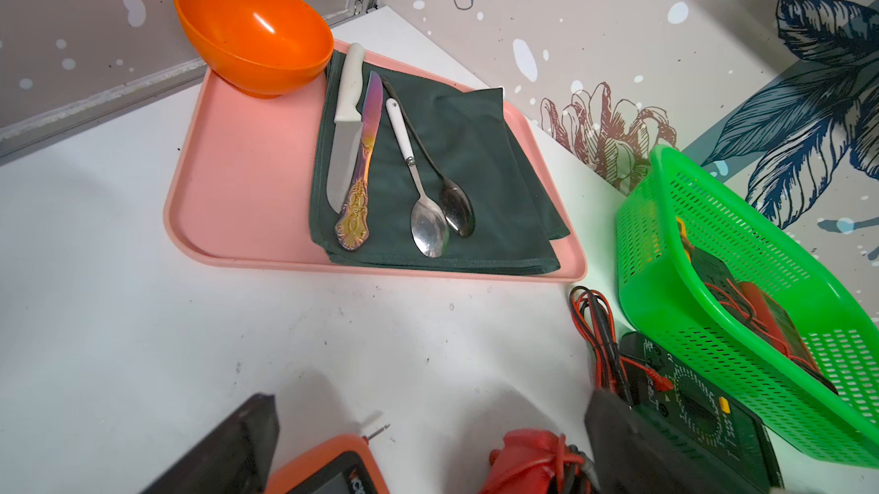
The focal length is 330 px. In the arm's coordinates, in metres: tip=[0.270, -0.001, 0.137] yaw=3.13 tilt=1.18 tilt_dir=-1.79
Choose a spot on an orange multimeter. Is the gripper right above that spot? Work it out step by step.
Orange multimeter: pixel (329, 485)
Going straight down, the gripper lands at: (351, 439)
Error right in the image ~ -0.008 m
Error up in the image ~ -0.017 m
Image right, in the arm's axes = (cos(yaw), sin(yaw)) = (cos(3.13), sin(3.13)) = (-1.000, 0.012)
Image up, in the arm's axes = (-sin(yaw), cos(yaw)) = (-0.012, -1.000)
Move = error right * image right + error up * image up = -0.008 * (-1.000, 0.012) + (-0.017) * (-0.012, -1.000) = (0.008, 0.017) m
Target = tip + move = (0.270, -0.001) + (0.008, 0.017) = (0.278, 0.016) m
Distance to move = sqrt(0.008**2 + 0.017**2) = 0.019 m
Lined up (within 0.02 m)? 0.019 < 0.02, so yes
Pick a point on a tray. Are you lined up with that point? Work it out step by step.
Tray: pixel (241, 182)
Going straight down, the gripper lands at: (351, 439)
Error right in the image ~ -0.095 m
Error up in the image ~ 0.151 m
Image right, in the arm's axes = (cos(yaw), sin(yaw)) = (cos(3.13), sin(3.13)) = (-1.000, 0.012)
Image up, in the arm's axes = (-sin(yaw), cos(yaw)) = (-0.012, -1.000)
Move = error right * image right + error up * image up = -0.095 * (-1.000, 0.012) + 0.151 * (-0.012, -1.000) = (0.093, -0.152) m
Target = tip + move = (0.270, -0.001) + (0.093, -0.152) = (0.363, -0.153) m
Distance to move = sqrt(0.093**2 + (-0.152)**2) = 0.178 m
Lined up (within 0.02 m)? 0.178 >= 0.02, so no
